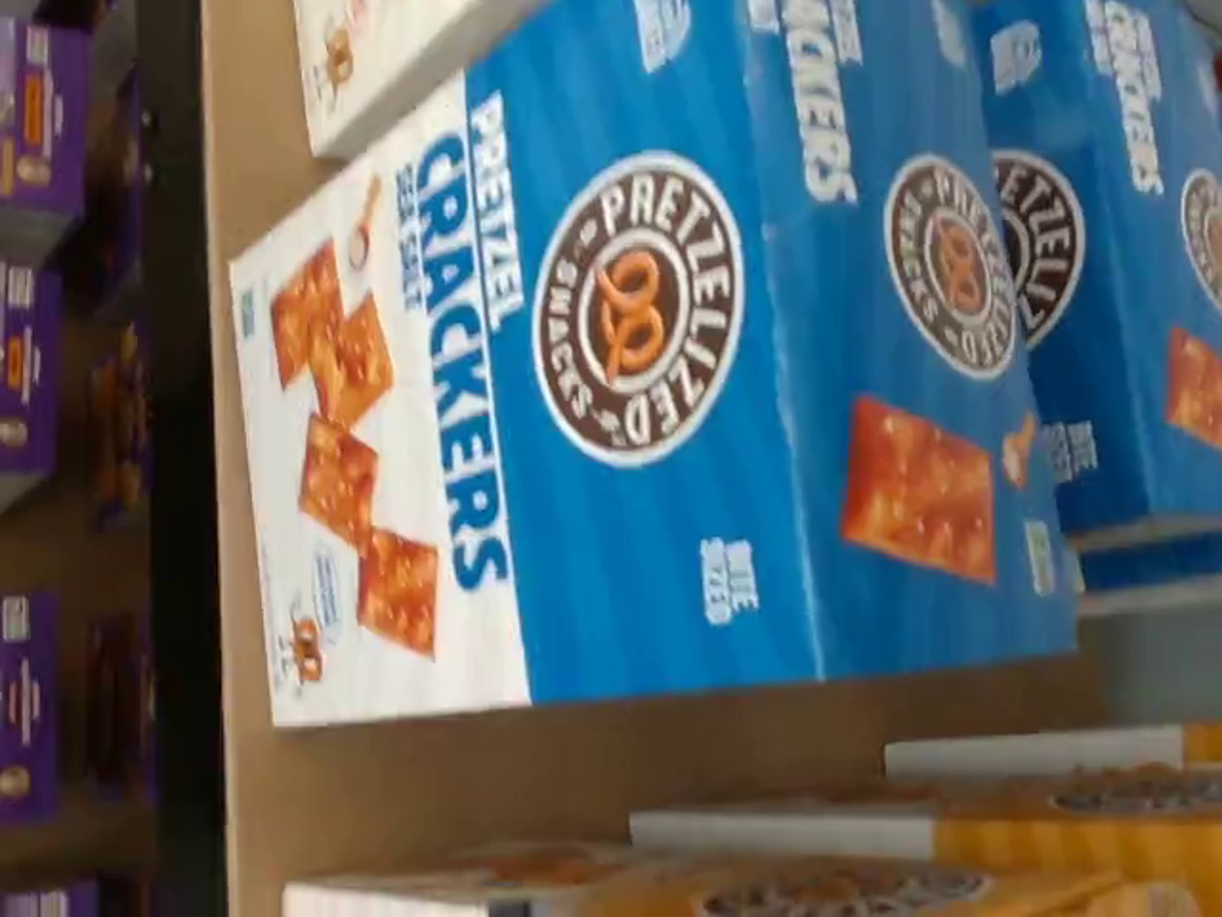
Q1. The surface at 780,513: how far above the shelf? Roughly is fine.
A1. 21 cm

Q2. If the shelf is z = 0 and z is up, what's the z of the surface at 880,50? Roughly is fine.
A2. 22 cm

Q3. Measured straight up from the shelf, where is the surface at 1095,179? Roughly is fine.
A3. 21 cm

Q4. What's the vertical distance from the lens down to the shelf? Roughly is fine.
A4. 34 cm

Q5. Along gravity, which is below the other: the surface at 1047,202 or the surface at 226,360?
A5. the surface at 226,360

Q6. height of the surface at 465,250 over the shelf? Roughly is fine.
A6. 13 cm

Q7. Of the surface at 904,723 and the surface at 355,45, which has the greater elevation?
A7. the surface at 355,45

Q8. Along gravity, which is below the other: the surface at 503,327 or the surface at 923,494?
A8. the surface at 503,327

